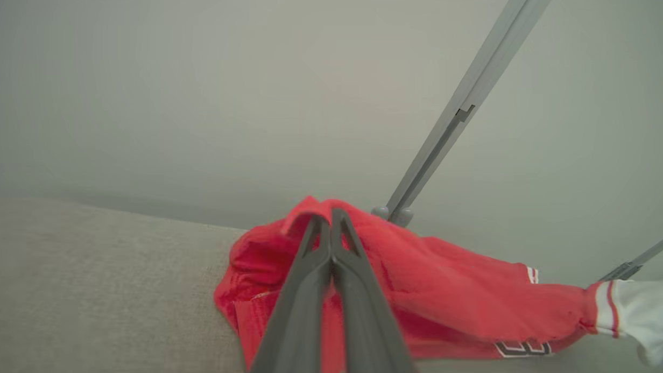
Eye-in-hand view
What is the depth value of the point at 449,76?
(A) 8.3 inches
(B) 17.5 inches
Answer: (B) 17.5 inches
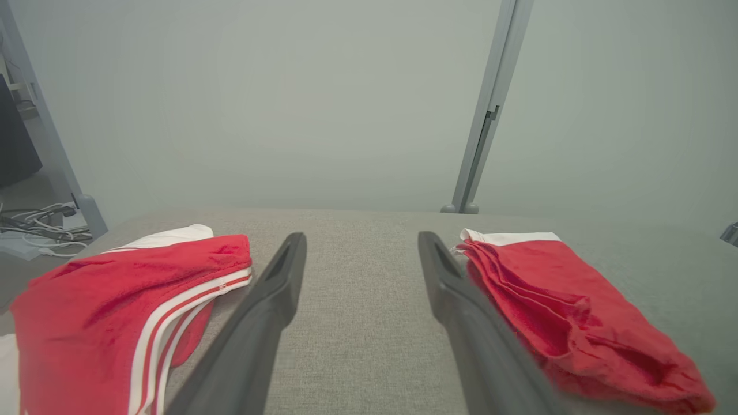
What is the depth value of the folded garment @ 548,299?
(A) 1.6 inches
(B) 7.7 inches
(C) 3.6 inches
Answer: (B) 7.7 inches
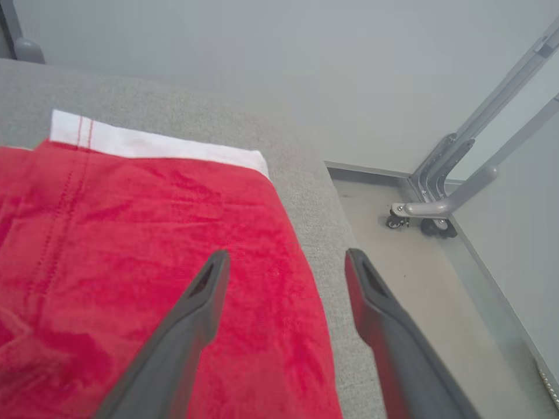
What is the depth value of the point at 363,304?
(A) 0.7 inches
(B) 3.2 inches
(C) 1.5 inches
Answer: (B) 3.2 inches
